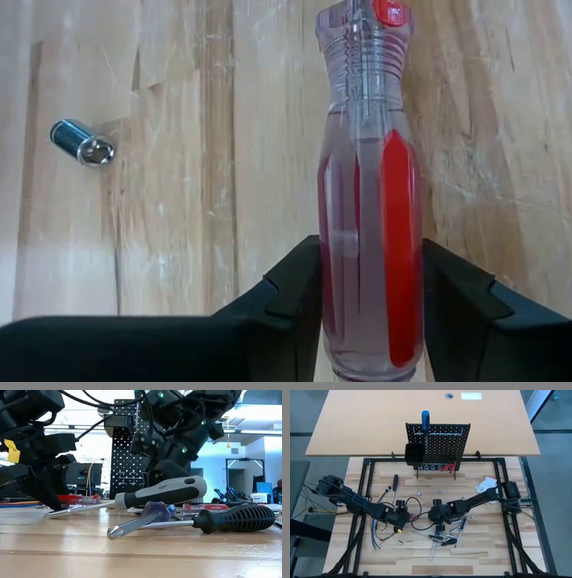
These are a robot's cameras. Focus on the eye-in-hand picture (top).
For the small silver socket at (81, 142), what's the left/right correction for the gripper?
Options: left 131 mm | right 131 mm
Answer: left 131 mm
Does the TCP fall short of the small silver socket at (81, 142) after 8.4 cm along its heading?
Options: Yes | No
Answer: No
